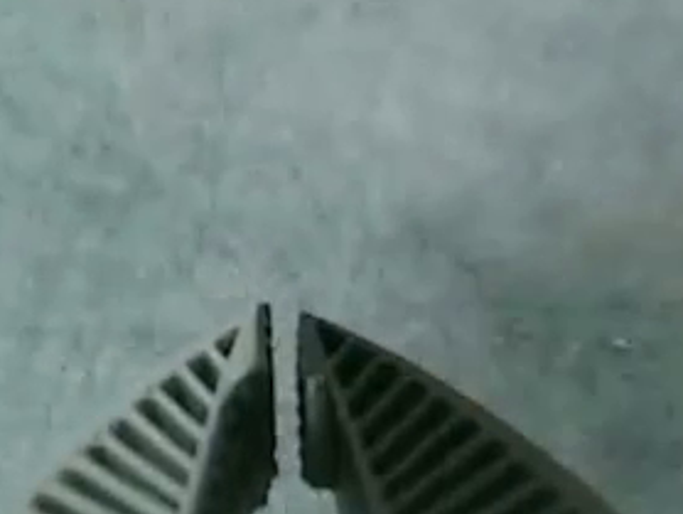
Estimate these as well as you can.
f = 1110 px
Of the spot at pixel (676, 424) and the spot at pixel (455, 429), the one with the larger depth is the spot at pixel (676, 424).
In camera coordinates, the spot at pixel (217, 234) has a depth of 0.235 m.
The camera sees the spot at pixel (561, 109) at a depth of 0.245 m.
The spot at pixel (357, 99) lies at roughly 0.242 m from the camera.
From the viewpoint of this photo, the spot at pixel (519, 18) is 0.248 m away.
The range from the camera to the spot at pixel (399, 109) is 0.243 m.
